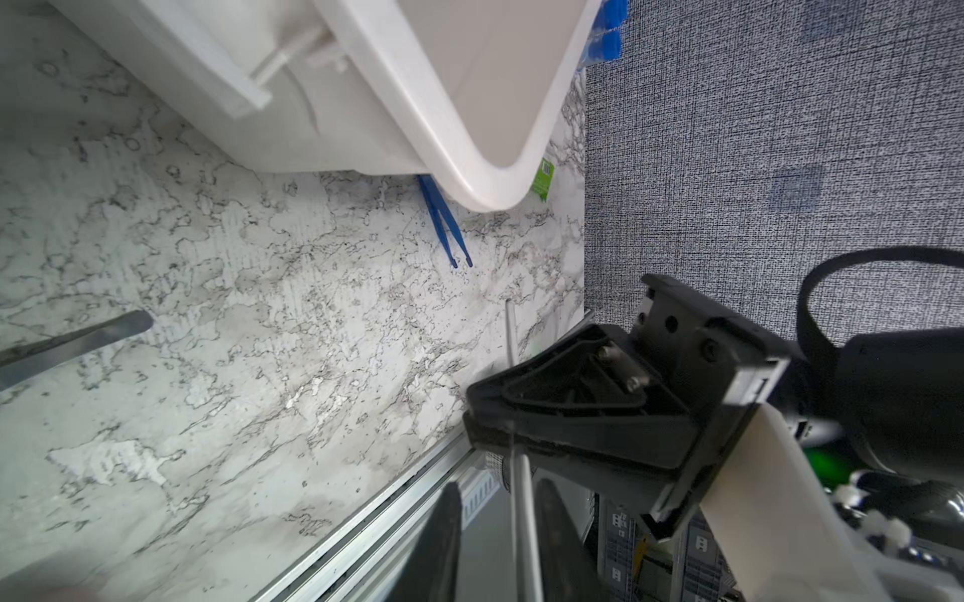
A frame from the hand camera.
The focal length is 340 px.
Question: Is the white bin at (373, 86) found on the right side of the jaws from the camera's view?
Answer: No

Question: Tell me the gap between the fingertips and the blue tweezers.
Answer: Around 27.2 cm, I'd say.

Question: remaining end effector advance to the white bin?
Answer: 2.7 cm more.

